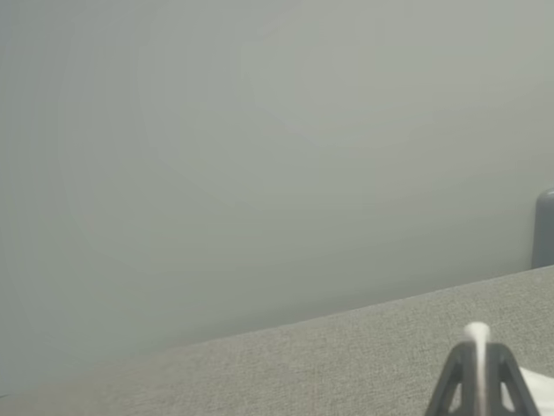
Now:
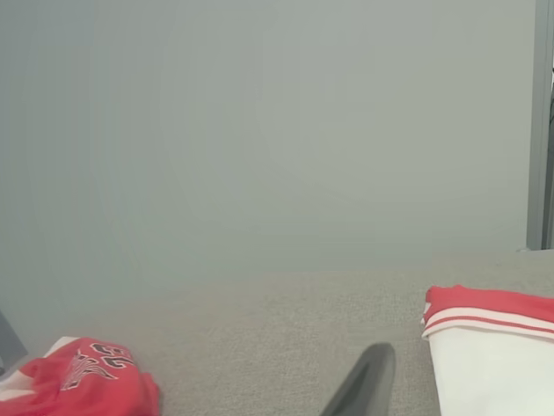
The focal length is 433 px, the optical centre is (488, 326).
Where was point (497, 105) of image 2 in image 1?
out of view
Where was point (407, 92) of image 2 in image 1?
out of view
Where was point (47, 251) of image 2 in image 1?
out of view
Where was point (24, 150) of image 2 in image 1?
out of view
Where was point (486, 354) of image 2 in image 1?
out of view
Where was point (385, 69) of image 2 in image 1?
out of view
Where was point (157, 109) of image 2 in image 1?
out of view
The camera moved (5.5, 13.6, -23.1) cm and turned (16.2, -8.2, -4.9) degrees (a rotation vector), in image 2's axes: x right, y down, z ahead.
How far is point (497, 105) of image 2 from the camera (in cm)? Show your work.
Match in image 1: out of view, so can't triangulate
Depth ≈ 66.5 cm
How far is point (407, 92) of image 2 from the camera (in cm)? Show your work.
Match in image 1: out of view, so can't triangulate
Depth ≈ 63.7 cm
